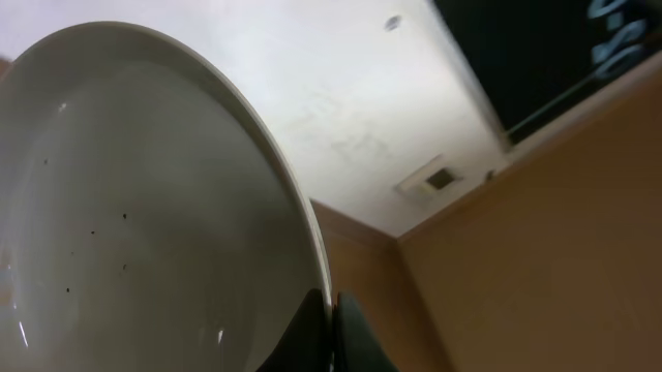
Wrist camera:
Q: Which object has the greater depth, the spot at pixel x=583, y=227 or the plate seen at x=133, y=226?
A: the spot at pixel x=583, y=227
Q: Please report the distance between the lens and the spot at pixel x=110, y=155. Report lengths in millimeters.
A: 137 millimeters
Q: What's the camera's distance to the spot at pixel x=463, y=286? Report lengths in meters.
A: 0.831 meters
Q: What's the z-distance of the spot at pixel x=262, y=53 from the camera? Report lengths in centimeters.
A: 44.7 centimeters
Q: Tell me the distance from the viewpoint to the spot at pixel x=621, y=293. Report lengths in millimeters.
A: 656 millimeters
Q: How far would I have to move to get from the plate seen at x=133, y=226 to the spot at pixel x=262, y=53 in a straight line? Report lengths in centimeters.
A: 36.3 centimeters
